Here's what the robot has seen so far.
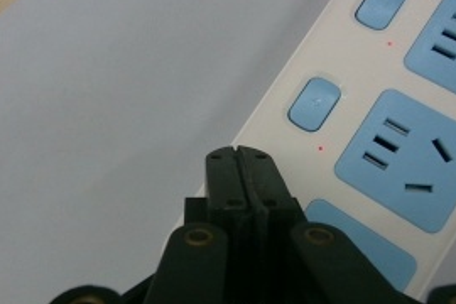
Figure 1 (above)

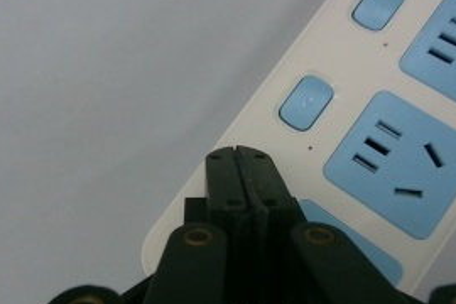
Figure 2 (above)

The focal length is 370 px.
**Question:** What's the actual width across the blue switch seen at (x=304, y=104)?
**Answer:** 11 millimeters

